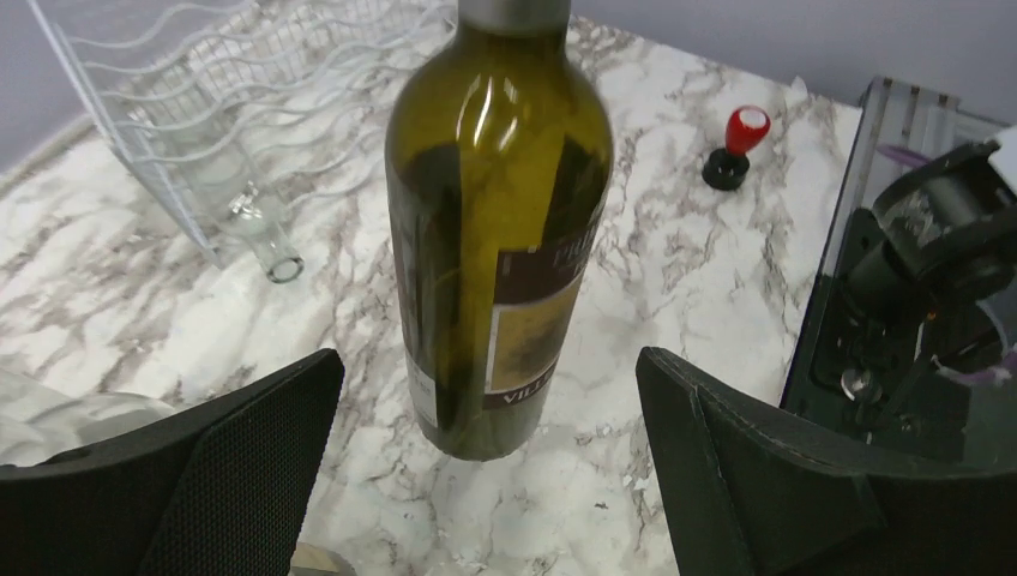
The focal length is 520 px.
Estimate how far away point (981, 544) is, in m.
0.047
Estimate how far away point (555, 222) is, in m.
0.156
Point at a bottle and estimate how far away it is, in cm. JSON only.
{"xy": [499, 126], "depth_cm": 14.0}
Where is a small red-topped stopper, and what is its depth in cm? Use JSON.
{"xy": [750, 120], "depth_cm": 45.2}
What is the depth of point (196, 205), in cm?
48.7
